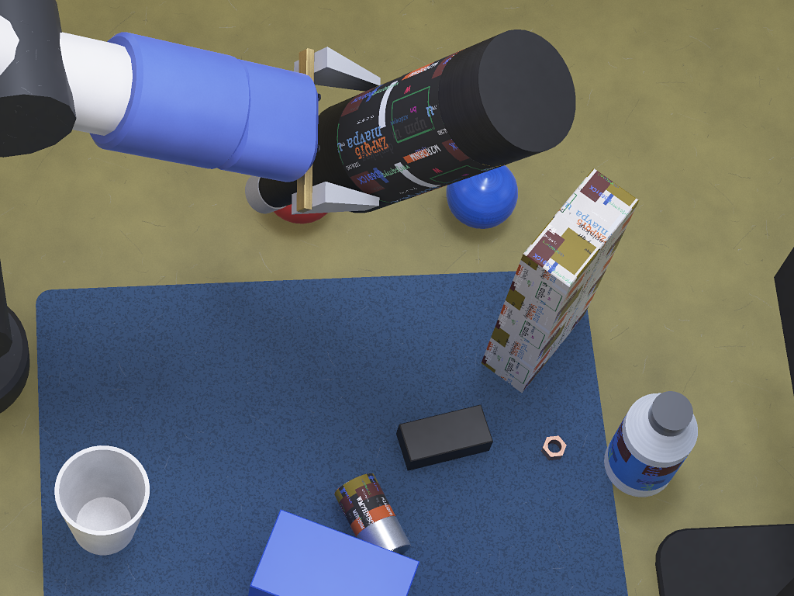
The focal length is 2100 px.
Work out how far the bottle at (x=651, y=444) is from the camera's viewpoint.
1.52 m
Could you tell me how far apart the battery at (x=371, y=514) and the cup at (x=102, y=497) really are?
0.20 m
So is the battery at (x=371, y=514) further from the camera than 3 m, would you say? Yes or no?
no
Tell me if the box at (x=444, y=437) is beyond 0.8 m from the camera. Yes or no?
yes
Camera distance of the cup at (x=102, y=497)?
1.54 m
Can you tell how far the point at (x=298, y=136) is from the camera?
1.32 m
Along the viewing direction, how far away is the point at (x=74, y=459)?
1.48 m
